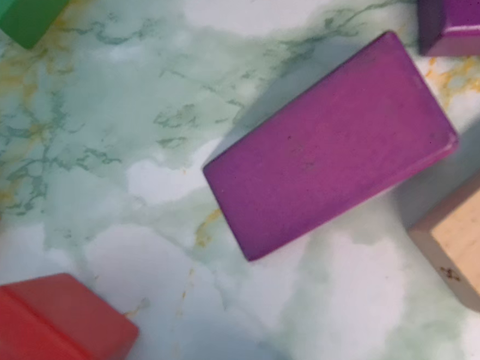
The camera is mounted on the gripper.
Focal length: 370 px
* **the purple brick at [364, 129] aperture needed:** 29 millimetres.
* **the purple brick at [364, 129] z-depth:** 89 millimetres.
